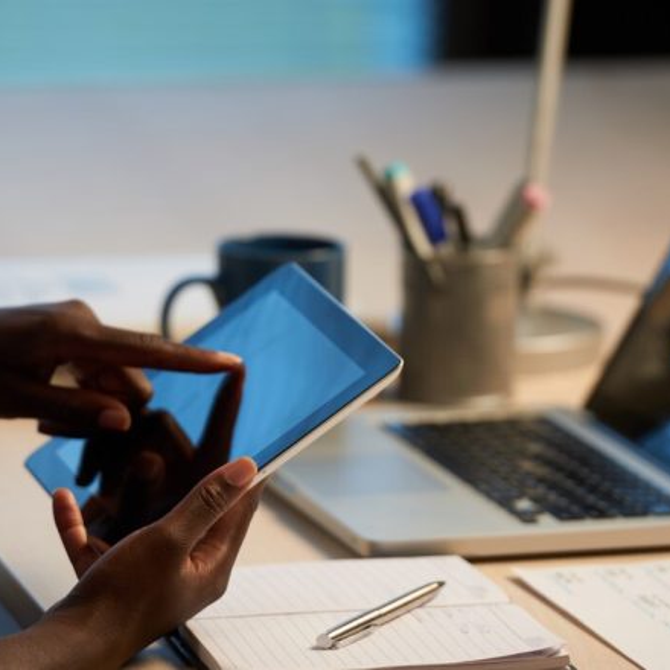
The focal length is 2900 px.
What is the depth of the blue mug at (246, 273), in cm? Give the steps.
Edge pixels: (163, 298), (346, 261)
Physical size across the view ~ 12.1 cm
Size in the image = sqrt((346 - 163)**2 + (298 - 261)**2) = 187 px
Distance from the camera = focal length * physical size / size in the image = 2900 * 12.1 / 187 = 187.6 cm
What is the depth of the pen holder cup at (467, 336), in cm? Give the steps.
Edge pixels: (450, 248), (450, 405)
Physical size across the view ~ 10.5 cm
Size in the image = 405 - 248 = 157 px
Distance from the camera = focal length * physical size / size in the image = 2900 * 10.5 / 157 = 193.9 cm
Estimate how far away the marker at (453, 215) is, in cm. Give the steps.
Edge pixels: (441, 182), (468, 250)
Physical size across the view ~ 4.9 cm
Size in the image = sqrt((468 - 441)**2 + (250 - 182)**2) = 73 px
Distance from the camera = focal length * physical size / size in the image = 2900 * 4.9 / 73 = 194.7 cm
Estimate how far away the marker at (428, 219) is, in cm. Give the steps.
Edge pixels: (419, 188), (444, 243)
Physical size across the view ~ 4.1 cm
Size in the image = sqrt((444 - 419)**2 + (243 - 188)**2) = 60 px
Distance from the camera = focal length * physical size / size in the image = 2900 * 4.1 / 60 = 198.2 cm
